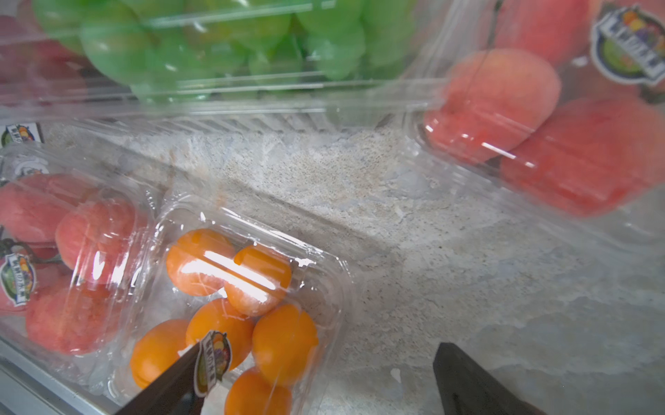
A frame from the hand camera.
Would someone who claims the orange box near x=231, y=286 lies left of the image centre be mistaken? No
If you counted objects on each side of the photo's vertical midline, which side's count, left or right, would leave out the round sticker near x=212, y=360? Right
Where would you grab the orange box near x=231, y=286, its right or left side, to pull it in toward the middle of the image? Right
